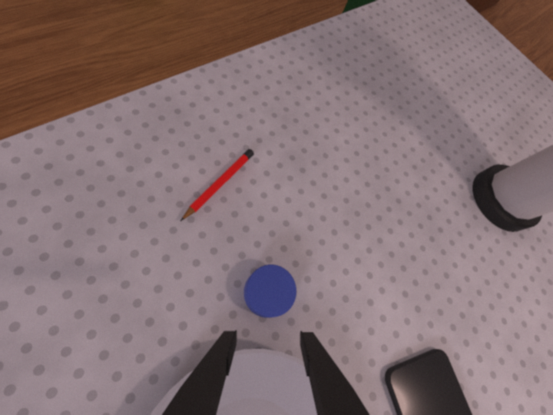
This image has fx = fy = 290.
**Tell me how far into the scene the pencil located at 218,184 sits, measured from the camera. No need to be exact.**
30 cm

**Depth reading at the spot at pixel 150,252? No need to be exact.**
27 cm

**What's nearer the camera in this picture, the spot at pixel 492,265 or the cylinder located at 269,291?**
the cylinder located at 269,291

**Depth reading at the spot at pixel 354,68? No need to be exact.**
42 cm

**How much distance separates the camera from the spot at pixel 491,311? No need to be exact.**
33 cm

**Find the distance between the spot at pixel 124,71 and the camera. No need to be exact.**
139 cm

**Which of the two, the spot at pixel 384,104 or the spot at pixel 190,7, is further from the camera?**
the spot at pixel 190,7

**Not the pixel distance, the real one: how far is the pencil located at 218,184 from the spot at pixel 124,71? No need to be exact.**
142 cm

